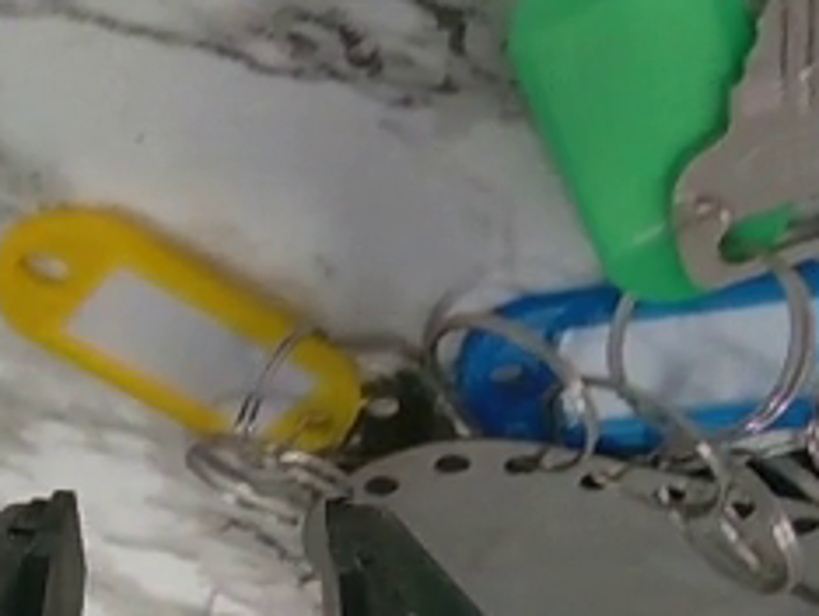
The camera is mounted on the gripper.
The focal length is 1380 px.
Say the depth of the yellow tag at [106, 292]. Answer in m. I'd say 0.162 metres.
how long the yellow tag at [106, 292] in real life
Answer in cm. Looks like 5.0 centimetres.
